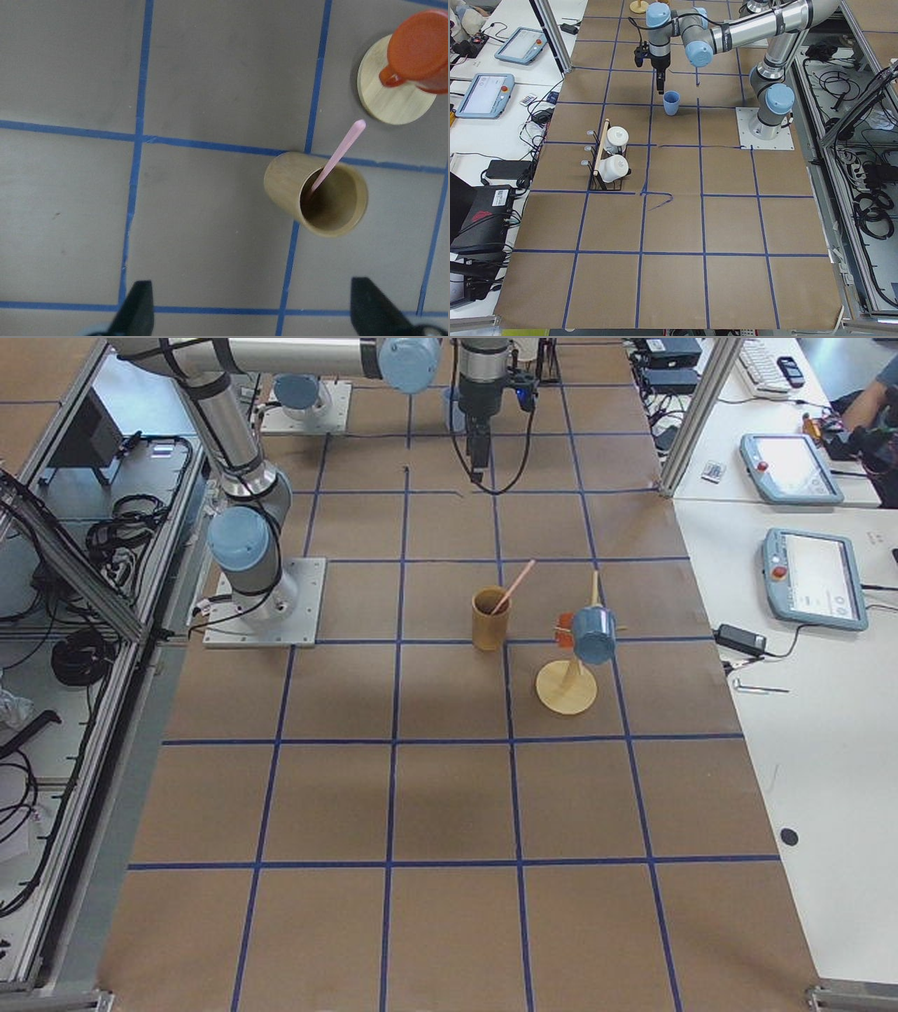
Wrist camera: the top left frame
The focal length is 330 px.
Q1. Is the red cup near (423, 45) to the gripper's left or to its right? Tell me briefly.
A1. I'd say right.

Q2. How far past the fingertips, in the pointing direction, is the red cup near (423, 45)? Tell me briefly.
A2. 16.9 cm ahead.

